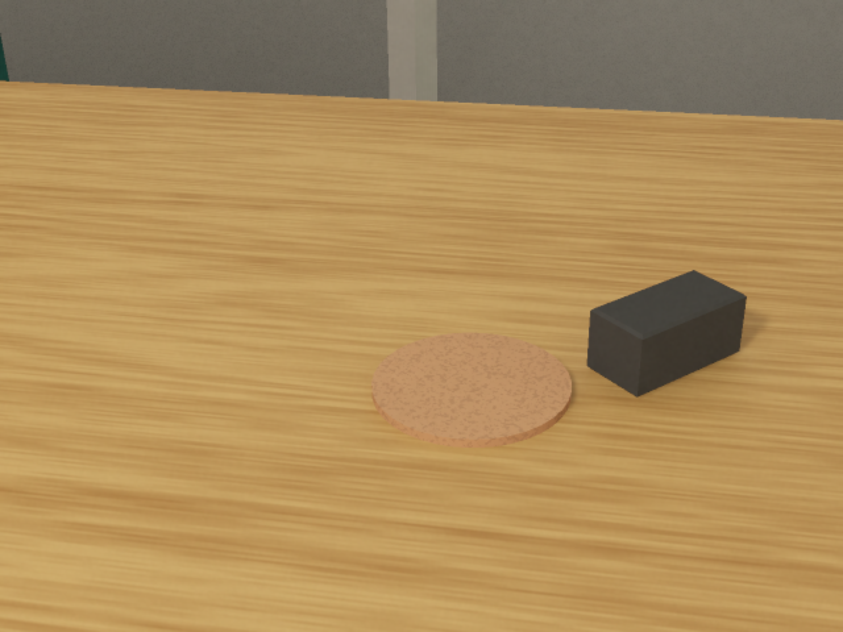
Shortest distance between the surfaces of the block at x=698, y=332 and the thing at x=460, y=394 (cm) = 1.1cm
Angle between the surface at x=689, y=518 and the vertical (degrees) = 90 degrees
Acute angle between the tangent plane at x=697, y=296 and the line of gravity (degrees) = 90 degrees
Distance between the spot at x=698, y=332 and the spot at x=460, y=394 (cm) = 10.6cm
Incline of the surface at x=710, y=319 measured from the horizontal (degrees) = 89 degrees
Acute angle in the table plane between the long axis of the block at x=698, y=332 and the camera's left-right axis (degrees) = 35 degrees
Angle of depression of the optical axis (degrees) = 29 degrees
